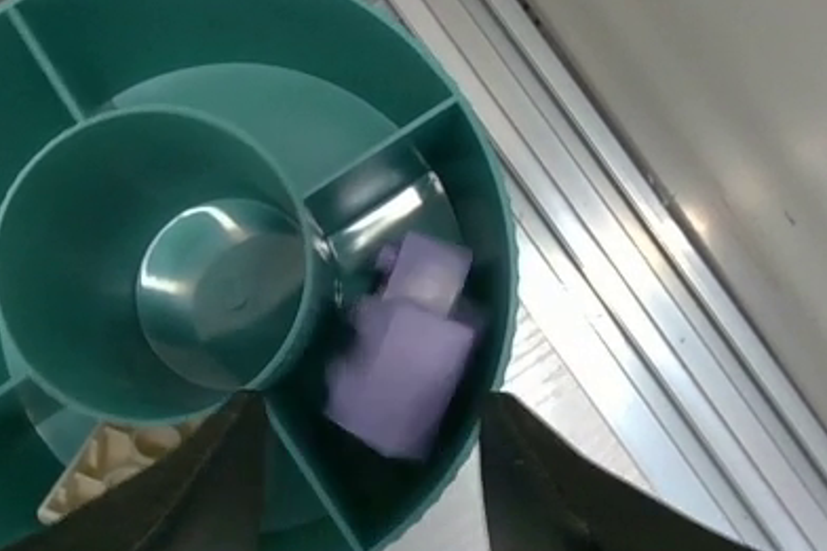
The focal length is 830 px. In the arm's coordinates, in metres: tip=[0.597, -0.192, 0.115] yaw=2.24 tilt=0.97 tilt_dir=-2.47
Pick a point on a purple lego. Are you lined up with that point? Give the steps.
Purple lego: pixel (397, 378)
Where the gripper would land if lowered straight down: (374, 404)
Gap right in the image ≈ 0.005 m
Gap up in the image ≈ 0.006 m
Image right, in the arm's axes = (cos(yaw), sin(yaw)) = (cos(2.24), sin(2.24)) = (-0.620, 0.784)
Image up, in the arm's axes = (-sin(yaw), cos(yaw)) = (-0.784, -0.620)
Move = gap right × image right + gap up × image up = 0.005 × (-0.620, 0.784) + 0.006 × (-0.784, -0.620) = (-0.008, 0.000) m
Goal = tip + move = (0.597, -0.192) + (-0.008, 0.000) = (0.589, -0.192) m
Distance to move = √((-0.008)² + 0.000²) = 0.008 m
Lined up (within 0.02 m)? 0.008 < 0.02, so yes
